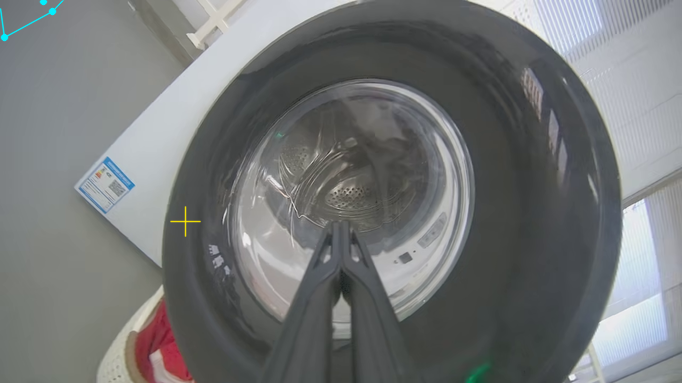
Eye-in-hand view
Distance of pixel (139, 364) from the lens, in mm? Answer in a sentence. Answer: The distance from the camera to pixel (139, 364) is 401 mm.
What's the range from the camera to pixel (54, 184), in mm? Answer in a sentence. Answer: The z-distance from the camera to pixel (54, 184) is 449 mm.
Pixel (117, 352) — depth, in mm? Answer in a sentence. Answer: Looking through the camera, pixel (117, 352) is about 404 mm away.
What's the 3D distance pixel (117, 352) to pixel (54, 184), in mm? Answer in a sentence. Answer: The actual distance between pixel (117, 352) and pixel (54, 184) is close to 329 mm.
